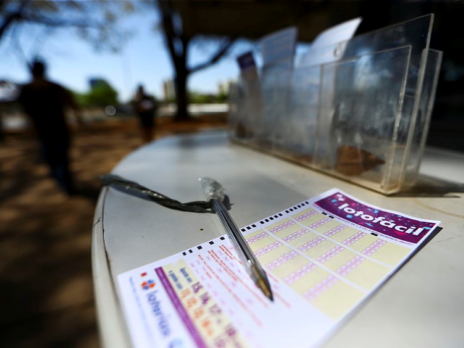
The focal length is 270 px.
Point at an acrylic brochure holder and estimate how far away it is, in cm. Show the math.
Position in the image: (346, 106)
Edges: (231, 128), (435, 89)
Apparent size = √((435 - 231)² + (128 - 89)²) = 208 px
Physical size ≈ 22.3 cm
Distance = focal length × physical size / apparent size = 270 × 22.3 / 208 = 28.9 cm
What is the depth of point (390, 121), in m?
0.256
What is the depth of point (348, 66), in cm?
28.9
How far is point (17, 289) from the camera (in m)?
0.432
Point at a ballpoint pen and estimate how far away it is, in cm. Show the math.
Position in the image: (236, 236)
Edges: (204, 178), (270, 299)
Apparent size = √((270 - 204)² + (299 - 178)²) = 138 px
Physical size ≈ 9.3 cm
Distance = focal length × physical size / apparent size = 270 × 9.3 / 138 = 18.2 cm
